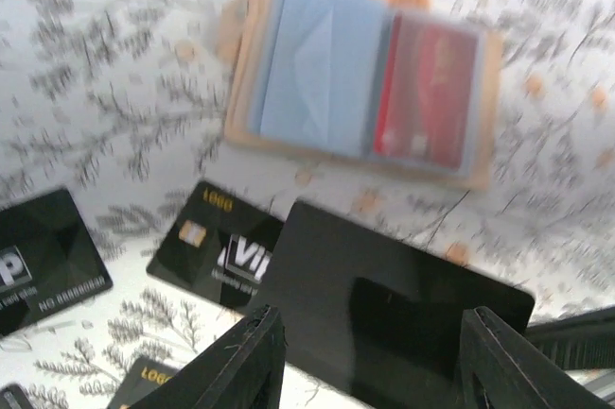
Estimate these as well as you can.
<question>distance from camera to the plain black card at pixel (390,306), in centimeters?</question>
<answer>Somewhere near 12.6 cm.</answer>
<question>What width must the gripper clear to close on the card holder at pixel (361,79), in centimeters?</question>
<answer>It measures about 10.1 cm.</answer>
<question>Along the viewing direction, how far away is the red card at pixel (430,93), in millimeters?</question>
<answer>The camera is 247 mm from the red card at pixel (430,93).</answer>
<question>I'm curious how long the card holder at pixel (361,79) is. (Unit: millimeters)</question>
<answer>Roughly 160 mm.</answer>
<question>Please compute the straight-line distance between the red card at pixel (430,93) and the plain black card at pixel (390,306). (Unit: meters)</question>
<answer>approx 0.155 m</answer>
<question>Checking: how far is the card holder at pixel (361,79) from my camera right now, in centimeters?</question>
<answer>Approximately 23.5 cm.</answer>
